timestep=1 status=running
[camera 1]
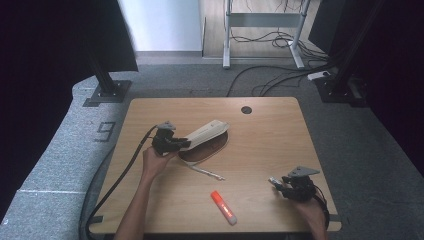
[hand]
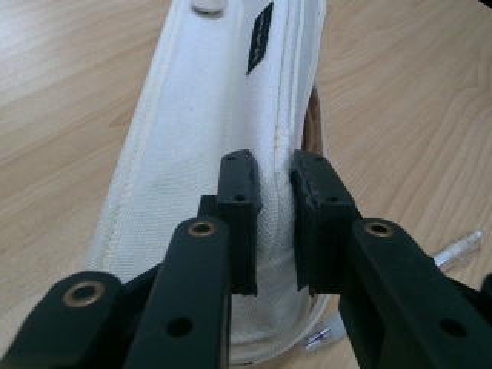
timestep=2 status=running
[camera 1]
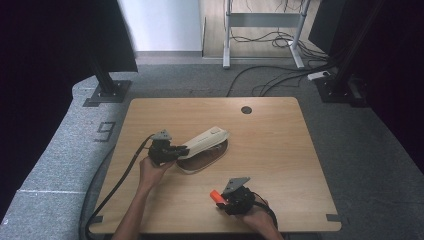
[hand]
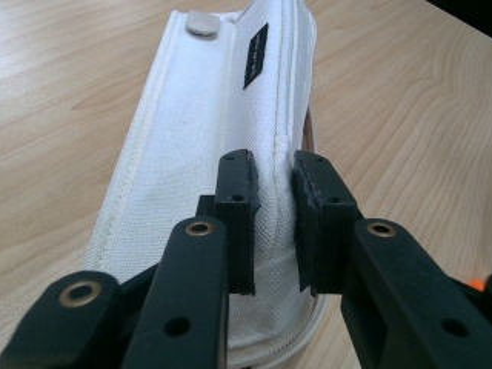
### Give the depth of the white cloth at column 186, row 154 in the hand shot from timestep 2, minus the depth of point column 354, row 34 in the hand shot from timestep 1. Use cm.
-11.5 centimetres.

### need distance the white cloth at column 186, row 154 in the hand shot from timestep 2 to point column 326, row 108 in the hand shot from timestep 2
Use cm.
13.2 centimetres.

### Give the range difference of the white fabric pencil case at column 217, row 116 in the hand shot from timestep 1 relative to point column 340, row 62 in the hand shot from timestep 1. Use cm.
-7.8 centimetres.

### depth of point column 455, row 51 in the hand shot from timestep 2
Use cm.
39.0 centimetres.

